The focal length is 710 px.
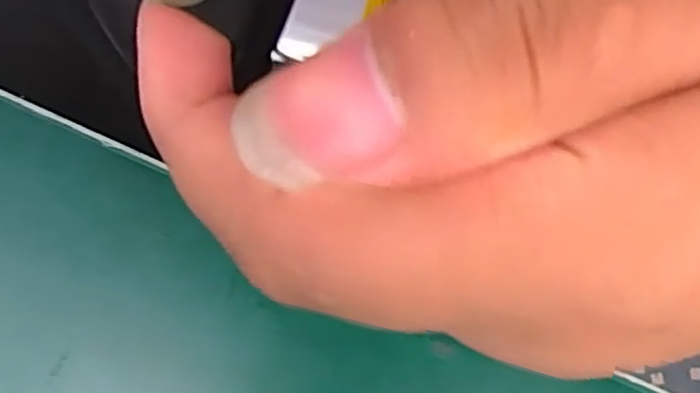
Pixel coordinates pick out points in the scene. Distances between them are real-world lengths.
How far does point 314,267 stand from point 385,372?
0.153 metres

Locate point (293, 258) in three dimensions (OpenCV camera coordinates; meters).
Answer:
(-0.007, 0.008, 0.086)

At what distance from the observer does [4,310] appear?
240mm

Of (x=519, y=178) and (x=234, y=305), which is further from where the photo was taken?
(x=234, y=305)

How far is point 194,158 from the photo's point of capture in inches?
3.74

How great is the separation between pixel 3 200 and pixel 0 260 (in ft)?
0.069

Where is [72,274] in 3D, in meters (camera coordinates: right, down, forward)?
(-0.090, 0.026, 0.243)

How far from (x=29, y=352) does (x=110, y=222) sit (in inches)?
1.88

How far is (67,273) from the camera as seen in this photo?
0.244 metres

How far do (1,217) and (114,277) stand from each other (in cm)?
4.4

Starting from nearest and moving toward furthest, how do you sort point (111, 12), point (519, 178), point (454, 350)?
point (519, 178), point (454, 350), point (111, 12)

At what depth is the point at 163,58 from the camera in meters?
0.102

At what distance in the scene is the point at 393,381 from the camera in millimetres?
228

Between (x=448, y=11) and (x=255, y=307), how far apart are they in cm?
17.3

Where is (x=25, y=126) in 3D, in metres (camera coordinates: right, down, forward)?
(-0.112, -0.024, 0.261)

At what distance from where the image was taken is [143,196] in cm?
25.1

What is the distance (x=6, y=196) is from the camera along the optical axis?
0.831 ft

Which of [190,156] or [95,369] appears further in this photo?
[95,369]

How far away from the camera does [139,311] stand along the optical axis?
0.779 feet

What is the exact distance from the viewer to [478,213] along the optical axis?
0.262 feet

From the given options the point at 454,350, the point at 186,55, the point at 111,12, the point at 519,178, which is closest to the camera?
the point at 519,178

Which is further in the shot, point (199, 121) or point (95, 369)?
point (95, 369)
